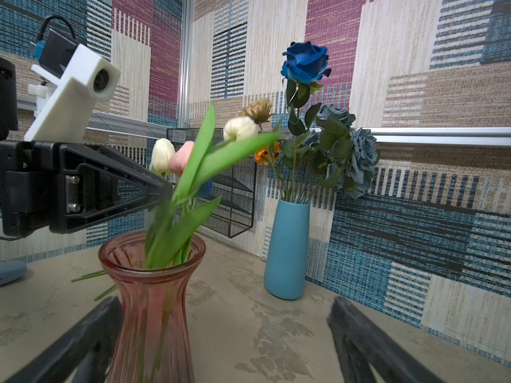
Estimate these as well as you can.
Sideways bump of the blue vase with the gripper: leading edge is right or left, camera view? Answer in JSON.
=> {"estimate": "right"}
Scanning the gripper left-to-right across the camera view, does it line up with the blue vase before or after crossing where it is now? Answer in JSON.
=> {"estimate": "after"}
